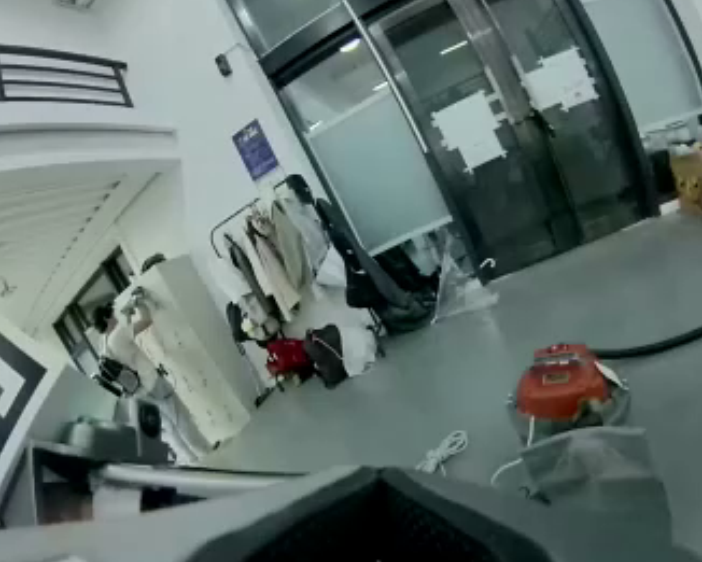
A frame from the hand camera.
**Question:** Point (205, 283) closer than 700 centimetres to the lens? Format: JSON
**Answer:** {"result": true}

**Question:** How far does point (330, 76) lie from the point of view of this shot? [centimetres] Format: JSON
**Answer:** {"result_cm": 266.4}

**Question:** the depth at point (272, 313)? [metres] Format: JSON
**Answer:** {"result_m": 2.574}

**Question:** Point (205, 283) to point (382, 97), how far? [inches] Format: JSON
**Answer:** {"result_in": 91.7}

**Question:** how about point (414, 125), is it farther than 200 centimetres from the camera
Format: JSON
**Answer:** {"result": true}

